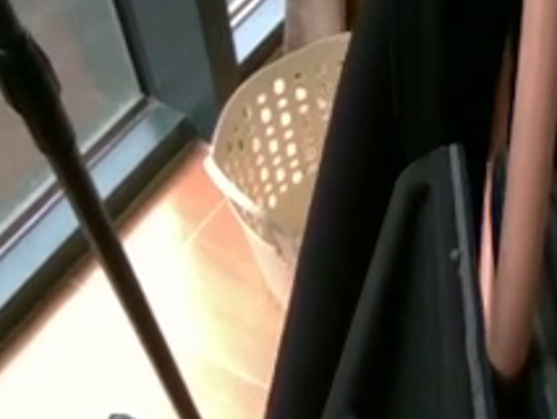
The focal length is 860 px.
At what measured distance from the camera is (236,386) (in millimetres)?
1292

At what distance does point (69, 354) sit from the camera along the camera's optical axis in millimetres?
1370

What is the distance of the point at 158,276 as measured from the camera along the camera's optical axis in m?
1.445

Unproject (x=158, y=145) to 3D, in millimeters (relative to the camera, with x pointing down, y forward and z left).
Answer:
(-112, 1531, 202)

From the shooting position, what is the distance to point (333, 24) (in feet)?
4.594

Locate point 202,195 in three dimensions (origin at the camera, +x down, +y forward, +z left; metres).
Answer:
(-0.025, 1.543, 0.127)

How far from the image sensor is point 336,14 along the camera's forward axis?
4.539 feet

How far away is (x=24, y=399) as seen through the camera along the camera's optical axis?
133.2 centimetres

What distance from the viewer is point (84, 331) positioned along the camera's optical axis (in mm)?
1391

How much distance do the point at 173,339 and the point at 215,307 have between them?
8.1 centimetres

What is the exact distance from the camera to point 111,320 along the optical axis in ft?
4.584

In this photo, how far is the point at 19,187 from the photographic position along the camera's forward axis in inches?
55.24

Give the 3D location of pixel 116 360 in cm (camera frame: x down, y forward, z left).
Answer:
(23.1, 135.1, 24.2)
